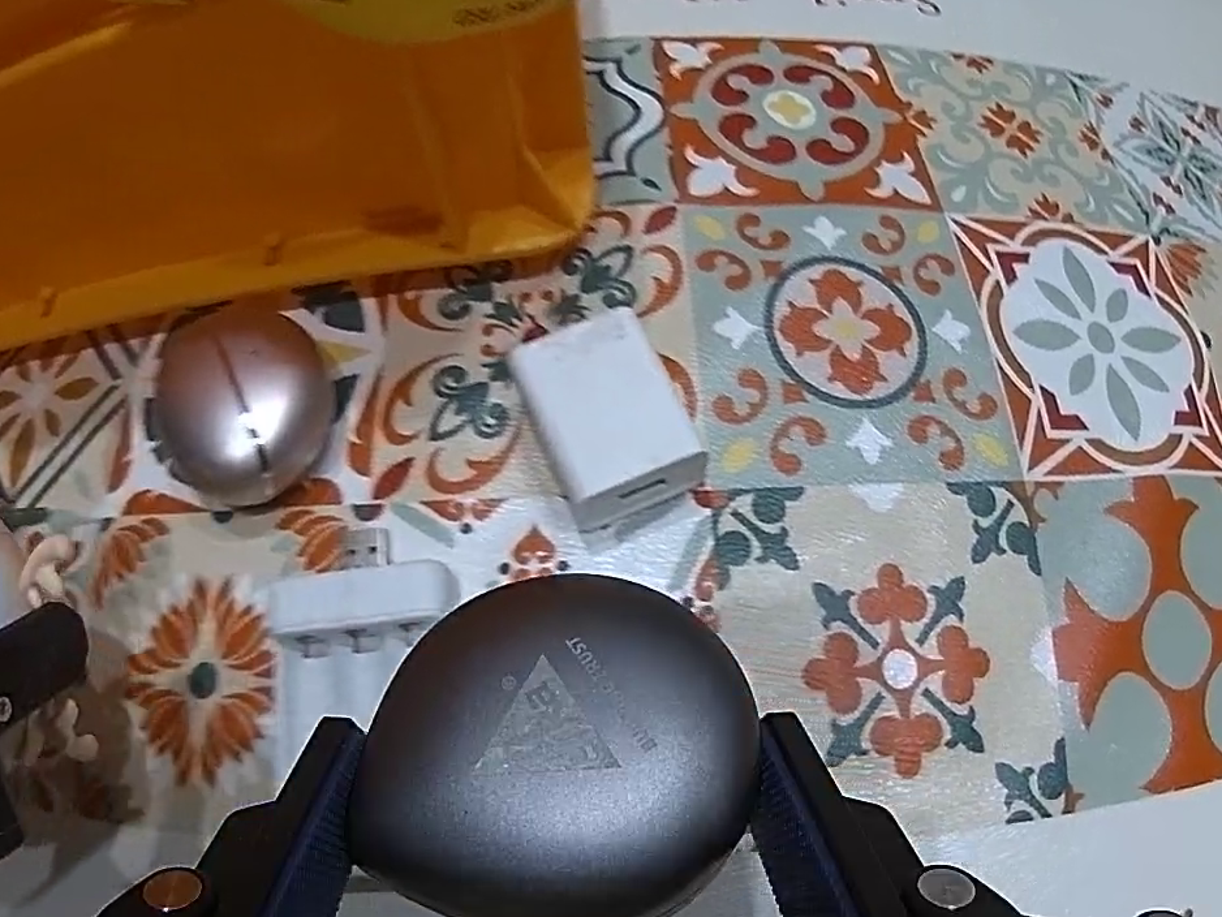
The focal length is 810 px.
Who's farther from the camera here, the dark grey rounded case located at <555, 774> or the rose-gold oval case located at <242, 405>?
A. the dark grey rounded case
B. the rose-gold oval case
B.
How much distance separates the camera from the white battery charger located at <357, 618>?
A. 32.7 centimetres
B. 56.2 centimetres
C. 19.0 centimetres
C.
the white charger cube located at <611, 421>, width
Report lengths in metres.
0.036 metres
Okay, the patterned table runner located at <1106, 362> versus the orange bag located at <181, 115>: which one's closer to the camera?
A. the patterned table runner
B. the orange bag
B.
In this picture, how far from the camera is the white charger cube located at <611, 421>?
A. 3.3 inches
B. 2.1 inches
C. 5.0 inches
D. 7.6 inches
D.
